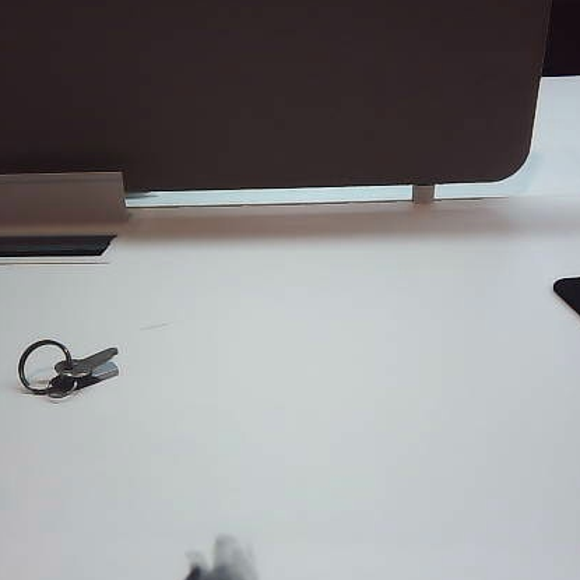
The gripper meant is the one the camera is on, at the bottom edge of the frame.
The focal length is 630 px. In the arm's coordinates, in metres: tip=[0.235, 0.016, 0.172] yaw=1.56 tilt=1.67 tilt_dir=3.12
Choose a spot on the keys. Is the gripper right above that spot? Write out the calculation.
Keys: at (63, 371)
Where the gripper would land: below the image
Gap right in the image ≈ -0.140 m
Gap up in the image ≈ 0.293 m
Image right, in the arm's axes = (cos(yaw), sin(yaw)) = (cos(1.56), sin(1.56)) = (0.011, 1.000)
Image up, in the arm's axes = (-sin(yaw), cos(yaw)) = (-1.000, 0.011)
Move = gap right × image right + gap up × image up = -0.140 × (0.011, 1.000) + 0.293 × (-1.000, 0.011) = (-0.295, -0.137) m
Target = tip + move = (0.235, 0.016) + (-0.295, -0.137) = (-0.060, -0.121) m
Distance to move = √((-0.295)² + (-0.137)²) = 0.325 m
Lined up (within 0.02 m)? 0.325 ≥ 0.02, so no
